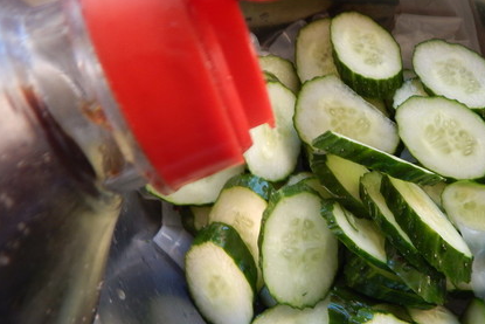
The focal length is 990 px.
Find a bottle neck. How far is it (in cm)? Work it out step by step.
Pixel: (75, 89)
Edge pixels: (28, 7), (131, 190)
Apparent span = sqrt((131 - 28)^2 + (190 - 7)^2) = 210 px
True span: about 3.6 cm
Distance = focal length * true span / apparent span = 990 * 3.6 / 210 = 17.0 cm
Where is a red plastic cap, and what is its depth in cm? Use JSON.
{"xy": [174, 68], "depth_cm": 16.1}
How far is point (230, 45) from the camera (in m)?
0.164
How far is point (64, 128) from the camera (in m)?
0.173
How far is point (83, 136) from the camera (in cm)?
17.3
